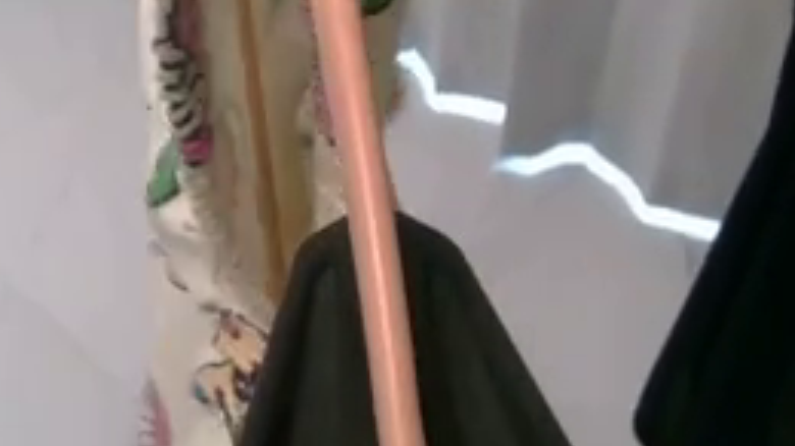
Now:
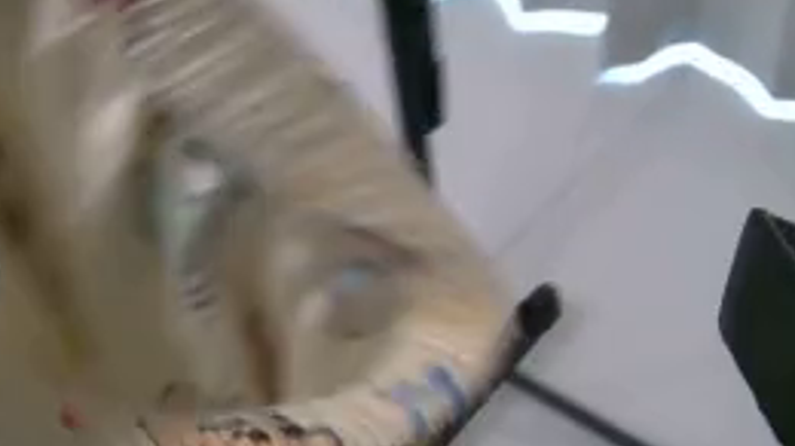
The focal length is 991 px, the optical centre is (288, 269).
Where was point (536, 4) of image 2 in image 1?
[449, 88]
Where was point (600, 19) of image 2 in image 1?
[502, 111]
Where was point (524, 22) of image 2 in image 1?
[437, 102]
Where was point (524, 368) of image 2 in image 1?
hidden
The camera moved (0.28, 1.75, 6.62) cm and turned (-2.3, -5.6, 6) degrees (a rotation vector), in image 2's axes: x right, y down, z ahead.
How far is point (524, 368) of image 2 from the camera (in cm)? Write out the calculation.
Same point in image 1: hidden, so can't triangulate
Depth by eye ≈ 119.9 cm
